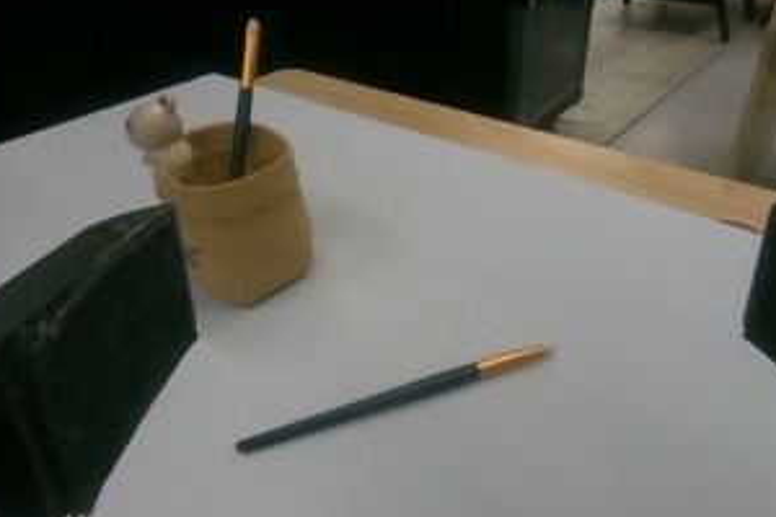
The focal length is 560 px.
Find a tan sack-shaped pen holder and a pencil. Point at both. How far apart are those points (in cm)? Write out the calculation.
Tan sack-shaped pen holder: pixel (244, 223), depth: about 27.8 cm
Pencil: pixel (464, 373), depth: about 25.5 cm
Offset across the image: about 12.7 cm
Depth offset = 27.8 - 25.5 = 2.3 cm
Straight-line distance = sqrt(offset across the image^2 + depth offset^2) = sqrt(12.7^2 + 2.3^2) = 12.9 cm
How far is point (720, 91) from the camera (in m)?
2.391
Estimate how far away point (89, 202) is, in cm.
40.8
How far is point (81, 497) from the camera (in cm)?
6.2
